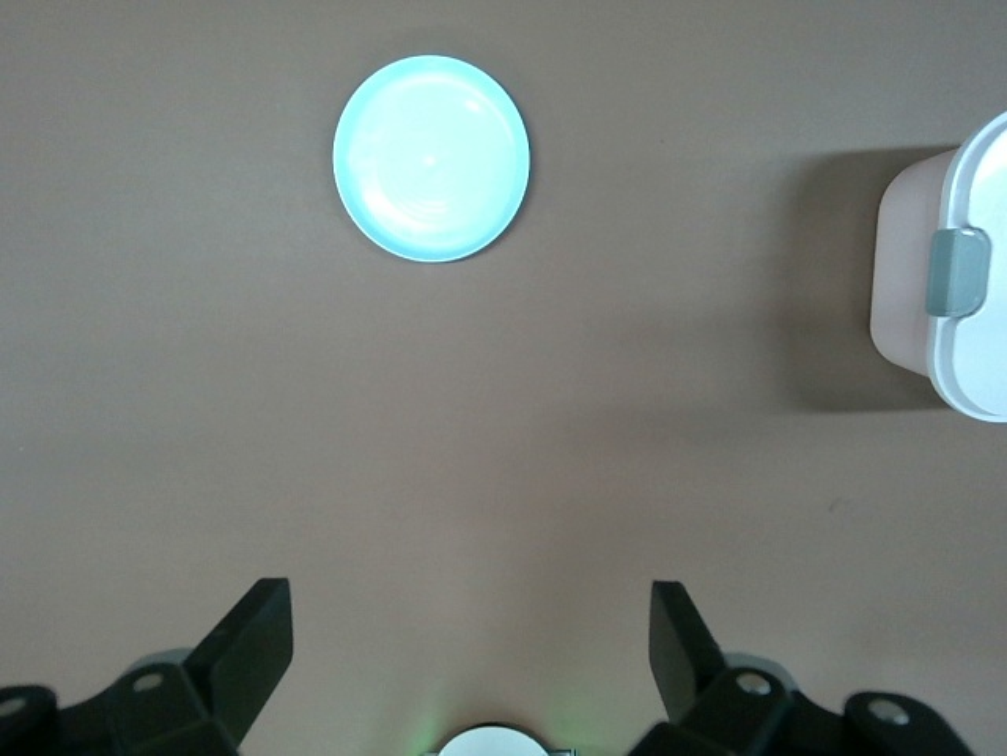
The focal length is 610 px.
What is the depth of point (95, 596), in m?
0.69
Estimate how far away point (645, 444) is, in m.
0.64
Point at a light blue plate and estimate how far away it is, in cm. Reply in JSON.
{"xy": [431, 156], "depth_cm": 58.3}
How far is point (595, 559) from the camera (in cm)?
66.9
